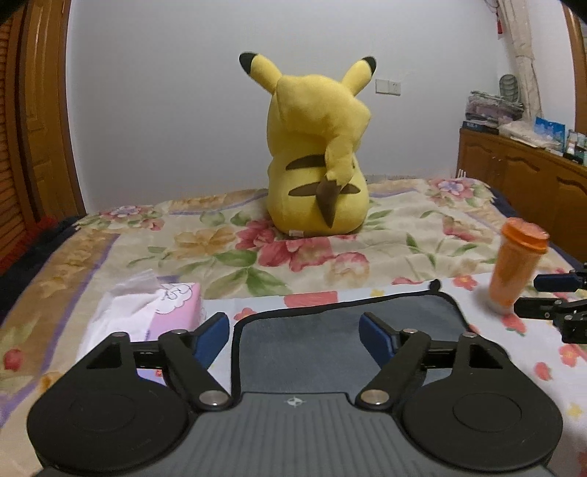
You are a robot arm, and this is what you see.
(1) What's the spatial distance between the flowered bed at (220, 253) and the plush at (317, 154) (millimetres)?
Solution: I get 277 mm.
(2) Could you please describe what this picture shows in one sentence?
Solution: A gripper with black fingers reaches over a bed with patterned covers, where a plush toy, a cup and a dark grey cloth-like item with black edging can be seen in a room with pale walls.
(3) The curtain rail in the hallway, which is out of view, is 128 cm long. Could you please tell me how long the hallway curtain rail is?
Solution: 128 cm long.
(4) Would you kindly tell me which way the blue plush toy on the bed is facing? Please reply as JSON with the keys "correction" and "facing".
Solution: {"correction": "The plush toy is yellow, not blue.", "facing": "away from the camera"}
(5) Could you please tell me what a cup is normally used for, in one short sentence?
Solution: It is normally used for holding drinks.
